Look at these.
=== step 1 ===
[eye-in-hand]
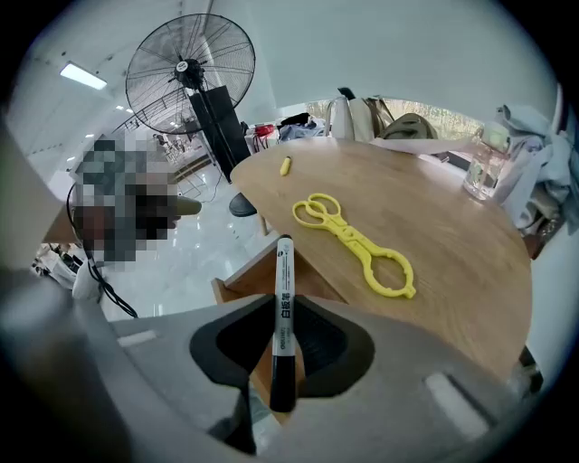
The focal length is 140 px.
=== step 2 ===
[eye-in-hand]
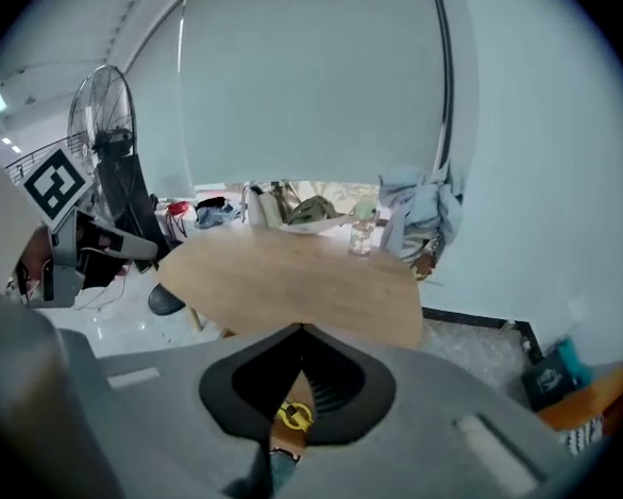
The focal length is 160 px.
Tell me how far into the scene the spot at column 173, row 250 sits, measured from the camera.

615 mm

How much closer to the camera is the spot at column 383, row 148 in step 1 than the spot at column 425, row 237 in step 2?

158 mm

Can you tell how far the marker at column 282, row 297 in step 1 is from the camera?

105 mm

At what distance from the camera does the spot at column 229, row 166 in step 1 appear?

1470 mm

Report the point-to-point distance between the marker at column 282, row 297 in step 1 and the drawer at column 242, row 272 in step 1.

179 mm

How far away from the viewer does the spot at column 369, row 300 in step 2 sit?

410 mm

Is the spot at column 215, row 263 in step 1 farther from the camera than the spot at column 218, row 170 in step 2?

nope

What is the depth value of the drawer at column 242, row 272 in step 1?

260 mm

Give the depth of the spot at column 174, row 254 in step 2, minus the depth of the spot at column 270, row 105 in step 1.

-508 mm

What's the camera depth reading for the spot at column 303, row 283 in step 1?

270 mm

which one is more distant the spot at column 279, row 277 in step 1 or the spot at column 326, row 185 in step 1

the spot at column 326, row 185 in step 1

